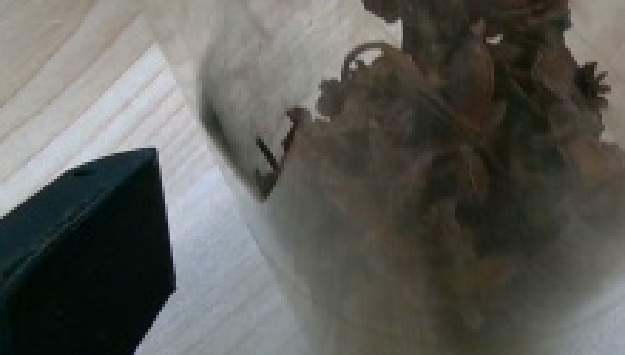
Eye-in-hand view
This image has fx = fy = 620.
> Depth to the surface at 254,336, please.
About 15.0 centimeters
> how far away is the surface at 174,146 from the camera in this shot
About 17.7 centimeters
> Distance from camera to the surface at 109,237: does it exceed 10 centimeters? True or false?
False
